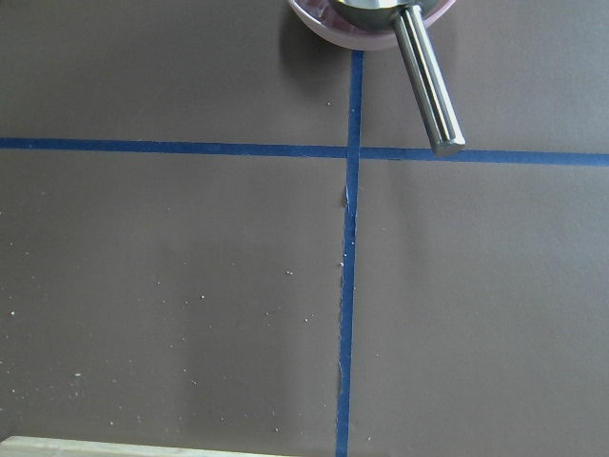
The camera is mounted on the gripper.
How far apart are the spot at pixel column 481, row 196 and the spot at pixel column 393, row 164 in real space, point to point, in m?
~0.077 m
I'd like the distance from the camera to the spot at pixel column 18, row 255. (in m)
Somewhere near 0.390 m.
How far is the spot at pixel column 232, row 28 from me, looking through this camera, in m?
It's about 0.384 m away.
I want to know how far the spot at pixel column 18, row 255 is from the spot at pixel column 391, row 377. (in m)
Best guess: 0.342 m.
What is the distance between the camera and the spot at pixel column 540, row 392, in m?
0.356 m from the camera.
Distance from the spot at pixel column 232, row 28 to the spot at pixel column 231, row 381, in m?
~0.305 m
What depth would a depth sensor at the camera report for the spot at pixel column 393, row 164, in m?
It's about 0.370 m away.
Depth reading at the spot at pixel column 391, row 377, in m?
The depth is 0.364 m.
